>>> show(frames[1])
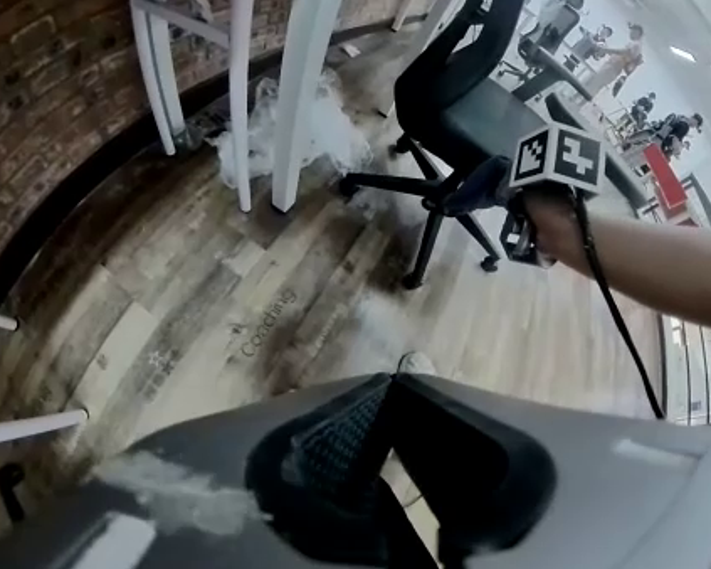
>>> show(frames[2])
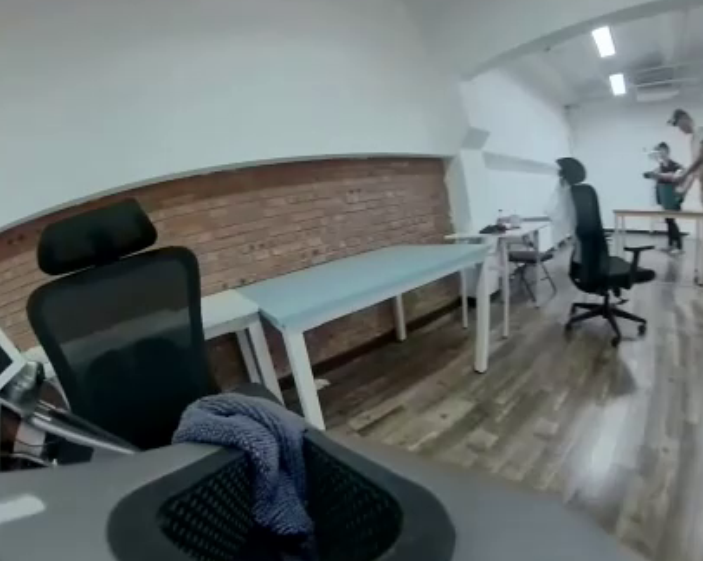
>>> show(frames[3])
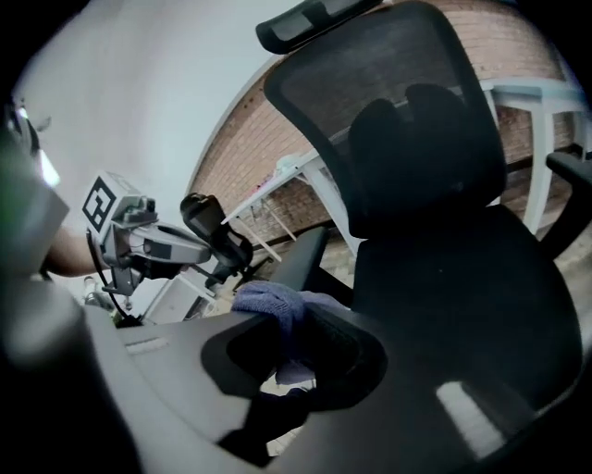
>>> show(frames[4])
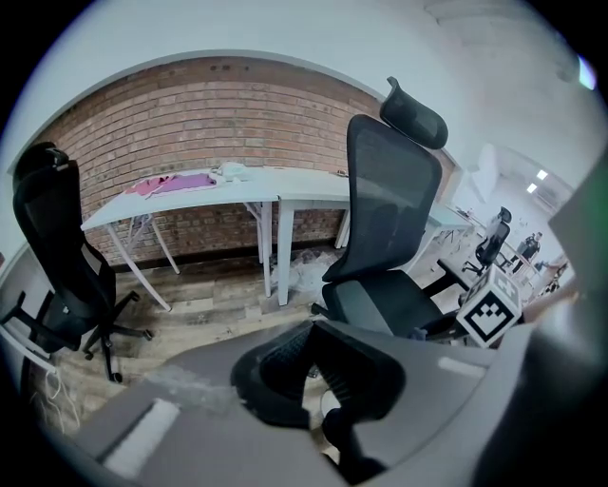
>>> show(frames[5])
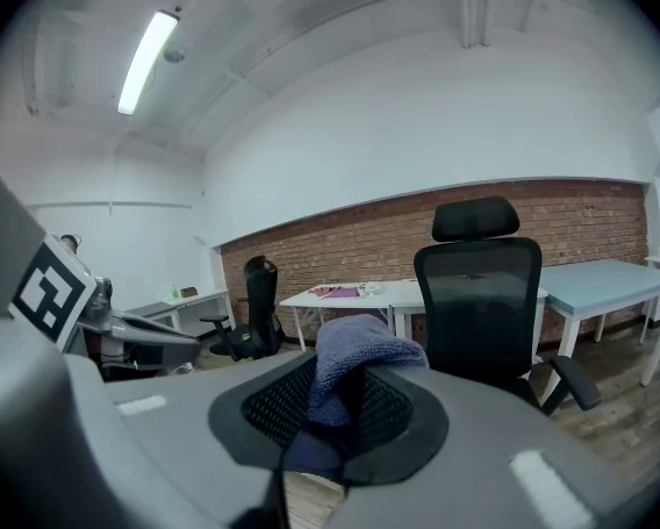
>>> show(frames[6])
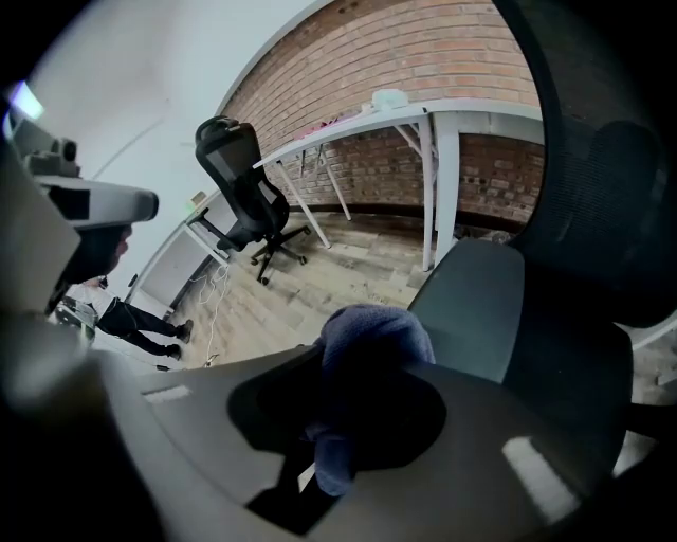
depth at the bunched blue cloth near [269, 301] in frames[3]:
8.5 cm.
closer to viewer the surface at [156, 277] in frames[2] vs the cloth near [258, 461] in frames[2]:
The cloth near [258, 461] in frames[2].
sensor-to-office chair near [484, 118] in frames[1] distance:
45.4 cm.
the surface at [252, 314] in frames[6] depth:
109.8 cm.
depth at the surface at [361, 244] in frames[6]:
113.8 cm.
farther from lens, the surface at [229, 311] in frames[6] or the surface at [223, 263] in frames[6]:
The surface at [223, 263] in frames[6].
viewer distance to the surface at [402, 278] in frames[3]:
26.6 cm.
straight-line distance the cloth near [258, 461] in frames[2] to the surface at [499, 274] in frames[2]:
291.7 cm.
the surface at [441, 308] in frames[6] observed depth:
11.1 cm.
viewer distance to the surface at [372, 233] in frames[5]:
144.9 cm.
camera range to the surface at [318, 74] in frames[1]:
35.7 cm.
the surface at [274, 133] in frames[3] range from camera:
95.8 cm.
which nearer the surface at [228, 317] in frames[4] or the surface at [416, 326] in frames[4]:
The surface at [416, 326] in frames[4].
